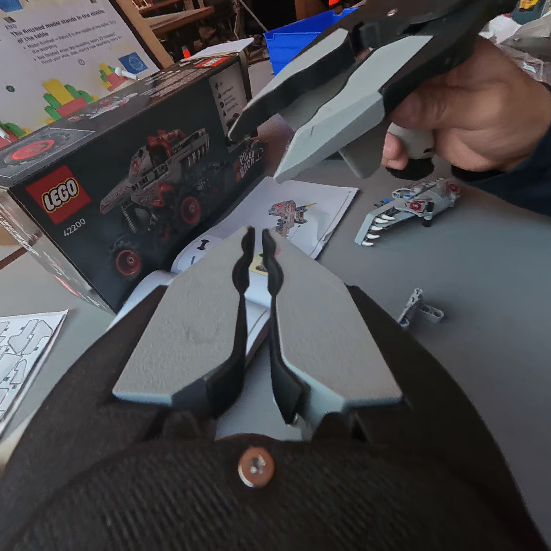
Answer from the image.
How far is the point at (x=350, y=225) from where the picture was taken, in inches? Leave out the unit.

12.2

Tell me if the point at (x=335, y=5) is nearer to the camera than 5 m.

Yes.

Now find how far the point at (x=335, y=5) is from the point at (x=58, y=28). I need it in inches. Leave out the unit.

175.9

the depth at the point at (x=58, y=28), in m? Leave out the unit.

0.303

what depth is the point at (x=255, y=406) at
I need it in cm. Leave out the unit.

20.6

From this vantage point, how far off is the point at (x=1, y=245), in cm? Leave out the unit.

26.1

